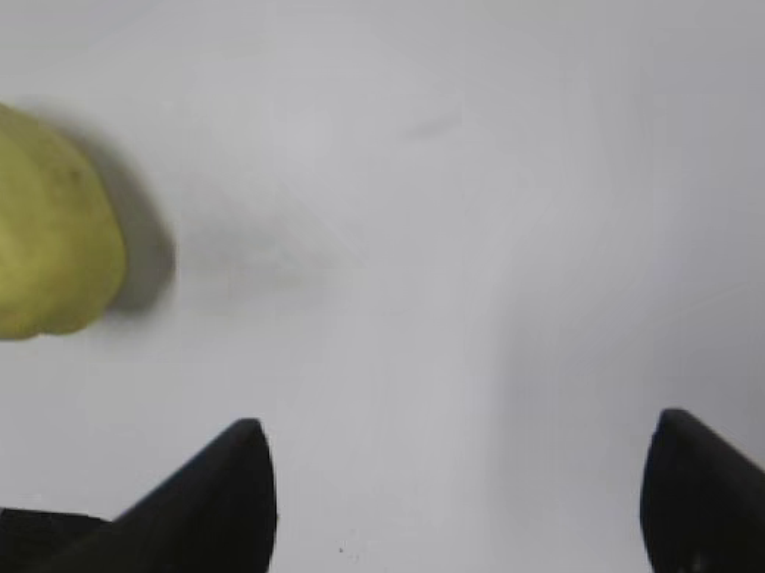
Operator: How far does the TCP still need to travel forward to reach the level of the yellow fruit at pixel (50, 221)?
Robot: 0.119 meters.
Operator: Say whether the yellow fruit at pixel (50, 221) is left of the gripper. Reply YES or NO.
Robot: YES.
